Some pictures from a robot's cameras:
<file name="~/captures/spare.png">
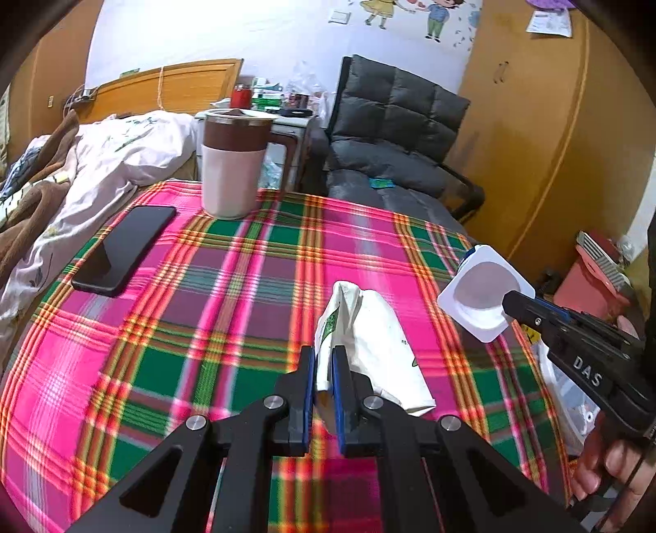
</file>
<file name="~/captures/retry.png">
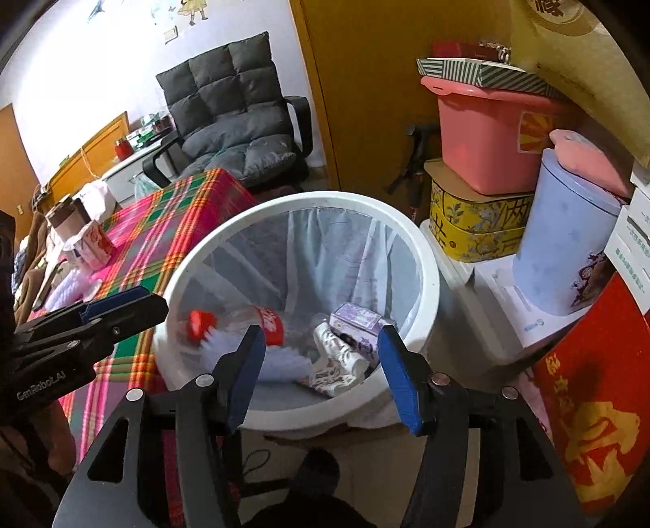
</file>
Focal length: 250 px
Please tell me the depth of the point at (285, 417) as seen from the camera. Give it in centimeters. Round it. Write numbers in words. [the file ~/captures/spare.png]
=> seven centimetres
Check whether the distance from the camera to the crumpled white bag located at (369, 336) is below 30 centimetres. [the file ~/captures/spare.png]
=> yes
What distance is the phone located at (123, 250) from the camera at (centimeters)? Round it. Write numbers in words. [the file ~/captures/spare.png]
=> twenty-one centimetres
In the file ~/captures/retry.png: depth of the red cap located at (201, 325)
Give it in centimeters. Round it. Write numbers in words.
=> twenty centimetres
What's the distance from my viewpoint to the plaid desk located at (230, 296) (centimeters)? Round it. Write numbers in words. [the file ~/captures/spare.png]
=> twenty-one centimetres
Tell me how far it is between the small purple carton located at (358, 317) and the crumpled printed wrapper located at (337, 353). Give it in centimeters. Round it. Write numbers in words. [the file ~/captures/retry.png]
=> six centimetres
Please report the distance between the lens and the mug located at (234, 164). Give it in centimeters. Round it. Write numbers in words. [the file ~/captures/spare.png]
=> twenty-five centimetres
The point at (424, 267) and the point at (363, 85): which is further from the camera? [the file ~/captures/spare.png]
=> the point at (363, 85)
